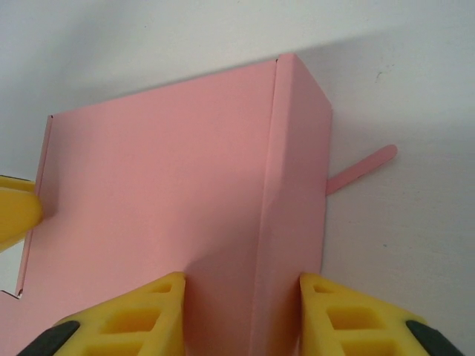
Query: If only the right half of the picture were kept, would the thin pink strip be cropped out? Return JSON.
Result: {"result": "no"}
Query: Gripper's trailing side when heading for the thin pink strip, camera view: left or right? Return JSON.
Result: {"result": "left"}
